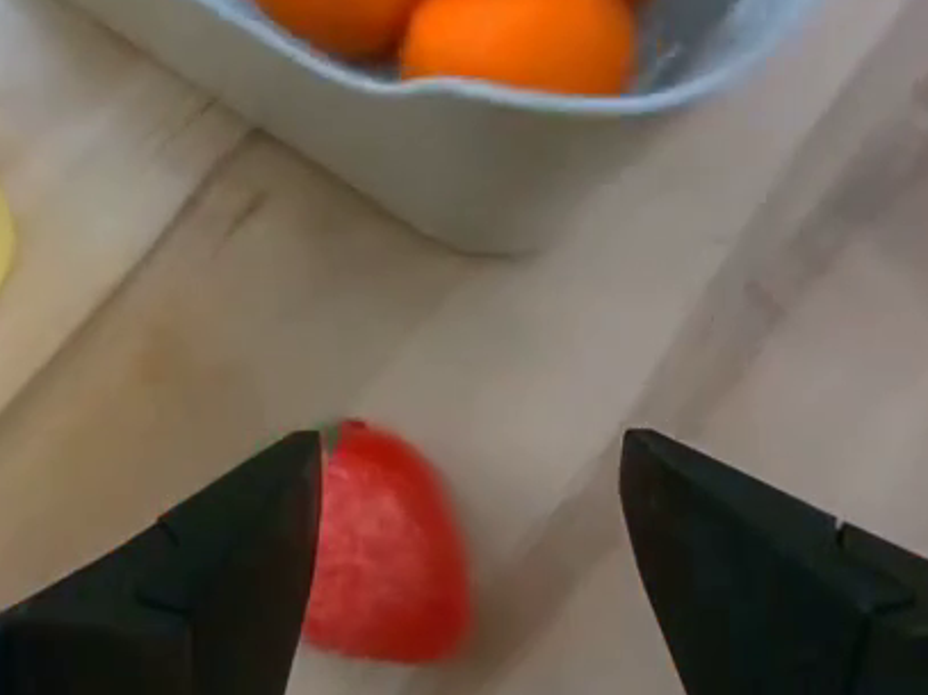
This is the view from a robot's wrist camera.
how much further forward from the jaw tips to the oranges @ (527, 26)
Answer:
approx. 37 mm
Tell me the sideways offset of the oranges @ (527, 26) relative to the end effector.
Answer:
right by 10 mm
